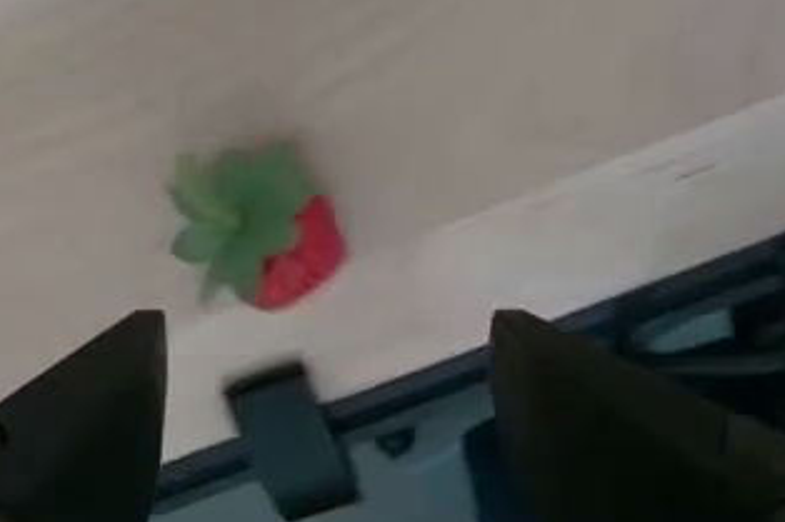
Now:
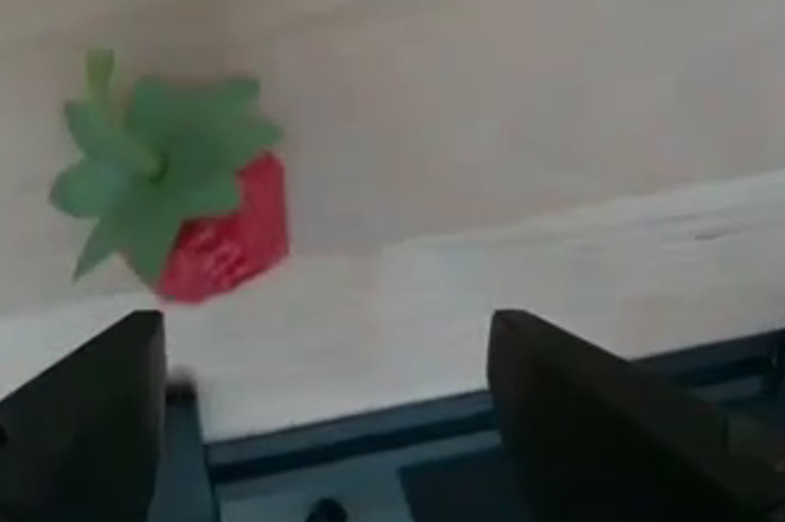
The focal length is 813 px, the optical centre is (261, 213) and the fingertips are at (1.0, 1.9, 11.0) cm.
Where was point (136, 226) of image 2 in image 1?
[234, 264]
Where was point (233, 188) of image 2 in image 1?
[292, 230]
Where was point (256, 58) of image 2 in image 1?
[300, 119]
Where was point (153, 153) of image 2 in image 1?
[235, 213]
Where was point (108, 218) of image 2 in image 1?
[215, 261]
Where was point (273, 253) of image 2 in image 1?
[337, 261]
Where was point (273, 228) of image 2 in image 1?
[332, 246]
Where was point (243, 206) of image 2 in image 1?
[302, 240]
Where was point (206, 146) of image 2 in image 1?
[268, 203]
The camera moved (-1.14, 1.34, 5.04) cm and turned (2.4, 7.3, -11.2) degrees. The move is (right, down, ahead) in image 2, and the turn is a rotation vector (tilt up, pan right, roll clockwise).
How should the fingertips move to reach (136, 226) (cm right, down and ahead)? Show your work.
Same point in image 1: (234, 264)
Lens distortion: small
Without the rotation = (234, 264) rotated by (-2.4, -7.3, 11.2) degrees = (117, 282)
Disparity in y = 282 - 226 = 56 px
Pixels from centre = 282 - 213 = 69 px
Depth = (focal length * move down - pixels from centre * move ahead) / disparity = (813 * 1.34 - 69 * 5.04) / 56 = (1089.42 - 347.76) / 56 = 741.66 / 56 = 13.2 cm
Right of the camera = (x - centre x) * depth / focal length = (136 - 261) * 13.2 / 813 = -2.0 cm
Down from the camera = (y - centre y) * depth / focal length = (226 - 213) * 13.2 / 813 = 0.2 cm
Offset = (right, down, depth) - fingertips = (-2.0, 0.2, 13.2) - (1.0, 1.9, 11.0) = (-3.0, -1.7, 2.2) cm
Would the fingertips close on that exact spot? no
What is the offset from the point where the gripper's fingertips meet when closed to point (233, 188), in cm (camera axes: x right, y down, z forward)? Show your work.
Same point in image 1: (292, 230)
Lens distortion: small
Without the rotation = (292, 230) rotated by (-2.4, -7.3, 11.2) degrees = (182, 260)
Disparity in y = 260 - 188 = 72 px
Pixels from centre = 260 - 213 = 47 px
Depth = (focal length * move down - pixels from centre * move ahead) / disparity = (813 * 1.34 - 47 * 5.04) / 72 = (1089.42 - 236.88) / 72 = 852.54 / 72 = 11.8 cm
Right of the camera = (x - centre x) * depth / focal length = (233 - 261) * 11.8 / 813 = -0.4 cm
Down from the camera = (y - centre y) * depth / focal length = (188 - 213) * 11.8 / 813 = -0.4 cm
Offset = (right, down, depth) - fingertips = (-0.4, -0.4, 11.8) - (1.0, 1.9, 11.0) = (-1.4, -2.3, 0.8) cm
Would the fingertips close on that exact spot? no
